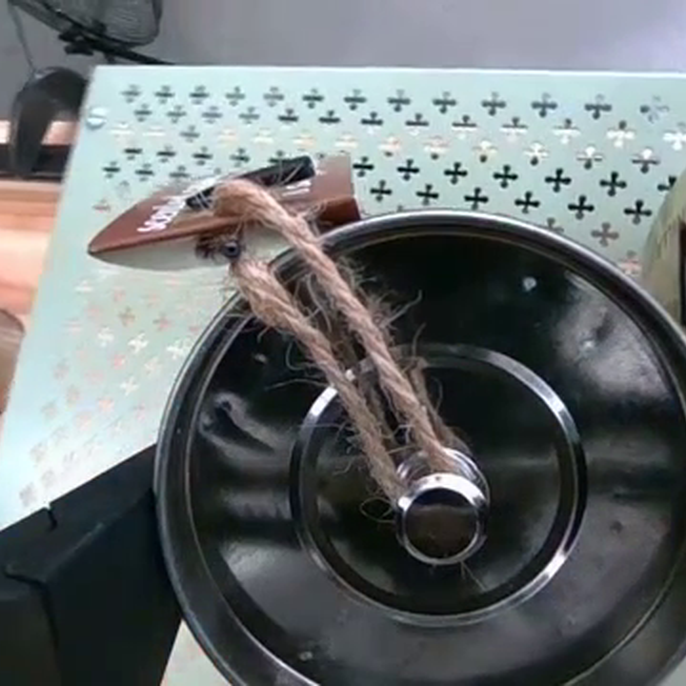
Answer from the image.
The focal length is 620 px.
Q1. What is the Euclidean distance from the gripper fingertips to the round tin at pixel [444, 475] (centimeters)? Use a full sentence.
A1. Distance from the claw tips to the round tin at pixel [444, 475] is estimated at 2.6 centimeters.

